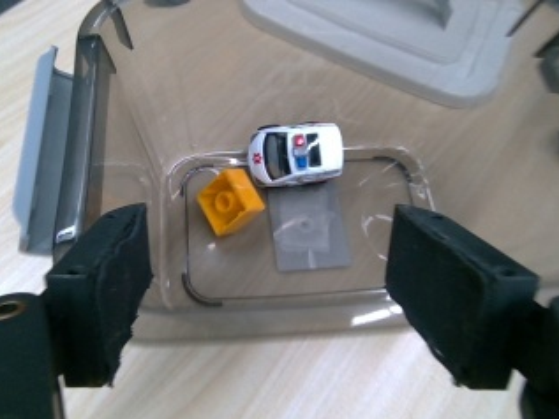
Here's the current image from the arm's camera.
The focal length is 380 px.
how far apart the car at (295, 154) and the orange brick at (231, 203)
Report lengths in millimetres. Digits only. 52
narrower than 20 mm, the orange brick? No.
